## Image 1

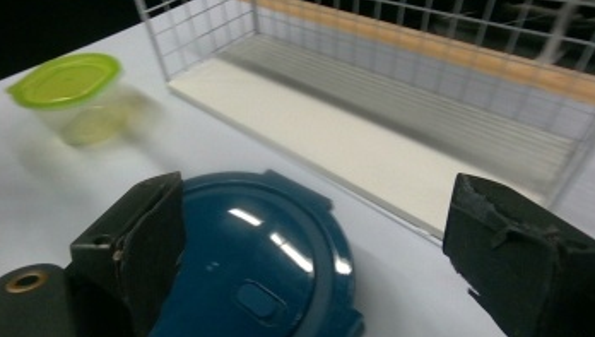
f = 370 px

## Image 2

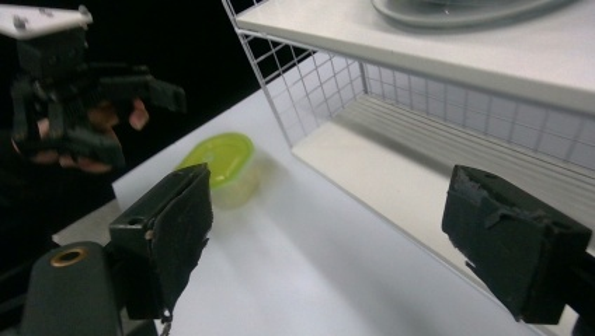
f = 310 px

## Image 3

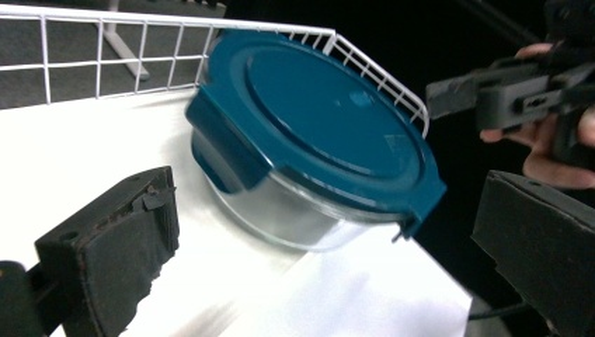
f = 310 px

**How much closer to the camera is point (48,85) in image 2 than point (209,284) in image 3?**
7.5 cm

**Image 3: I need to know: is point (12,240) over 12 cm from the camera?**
yep

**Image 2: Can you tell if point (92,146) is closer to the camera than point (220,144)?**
yep

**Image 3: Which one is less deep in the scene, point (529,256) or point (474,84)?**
point (529,256)

